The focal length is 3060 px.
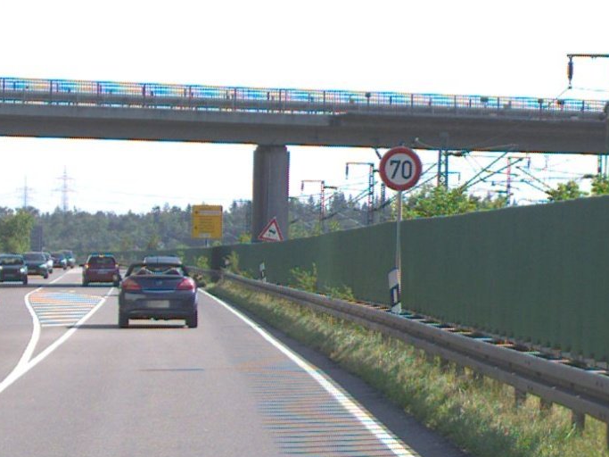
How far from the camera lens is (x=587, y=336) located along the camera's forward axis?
79.9 feet

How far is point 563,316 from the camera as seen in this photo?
25.9m

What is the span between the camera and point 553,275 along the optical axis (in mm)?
26725

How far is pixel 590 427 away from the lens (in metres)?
22.9

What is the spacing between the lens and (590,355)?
2426 cm

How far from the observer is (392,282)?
48.8 metres

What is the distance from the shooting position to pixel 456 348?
32972 mm
